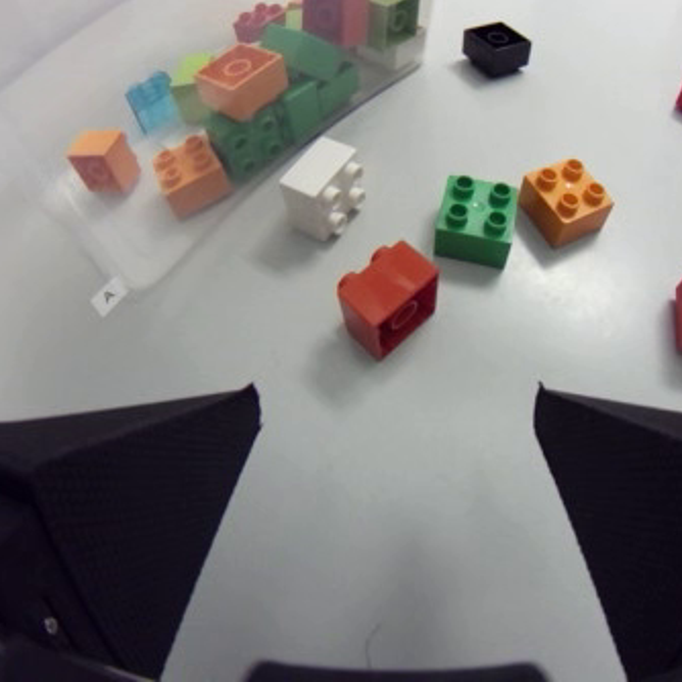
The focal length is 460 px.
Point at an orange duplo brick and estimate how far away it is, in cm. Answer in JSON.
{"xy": [566, 203], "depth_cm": 19.2}
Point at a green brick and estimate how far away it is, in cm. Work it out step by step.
Pixel: (480, 203)
Edges: (468, 259), (483, 183)
Size in pixels = √((483 - 468)² + (259 - 183)²) = 77 px
True size ≈ 3.4 cm
Depth = focal length · true size / size in pixels = 460 · 3.4 / 77 = 20.3 cm
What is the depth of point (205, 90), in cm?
15.5
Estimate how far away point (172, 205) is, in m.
0.176
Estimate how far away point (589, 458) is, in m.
0.080
